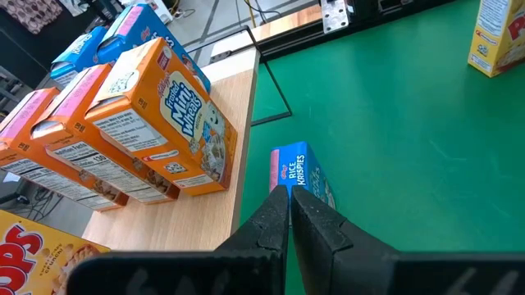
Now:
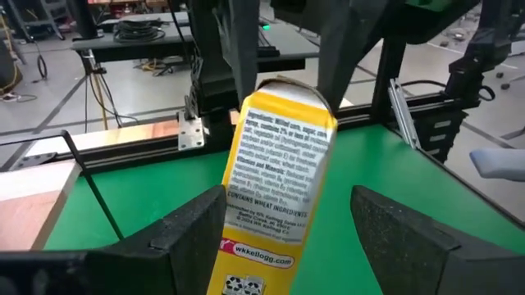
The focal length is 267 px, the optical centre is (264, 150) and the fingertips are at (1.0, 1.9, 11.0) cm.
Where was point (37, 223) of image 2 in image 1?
[247, 89]
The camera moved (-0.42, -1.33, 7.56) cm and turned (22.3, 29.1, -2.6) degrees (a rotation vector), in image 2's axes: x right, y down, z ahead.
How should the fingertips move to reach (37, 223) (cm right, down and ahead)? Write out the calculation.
Match in image 1: (247, 89)
Lens distortion: small
Corrected for the turn = (247, 89) rotated by (-22.3, -29.1, 2.6) degrees = (93, 191)
Parallax in x = 93 - 37 = 56 px
Pixels from centre = 93 - 264 = -171 px
Depth = (focal length · move right - pixels from centre · move ahead) / parallax = (267 · (-0.42) - (-171) · 7.56) / 56 = (-112.14 - (-1292.76)) / 56 = 1180.62 / 56 = 21.1 cm
Right of the camera ≈ -18.3 cm
Down from the camera ≈ 5.9 cm
Offset = (right, down, depth) - fingertips = (-18.3, 5.9, 21.1) - (1.0, 1.9, 11.0) = (-19.3, 4.0, 10.1) cm
If I closed now, would that point be between the fingertips? no
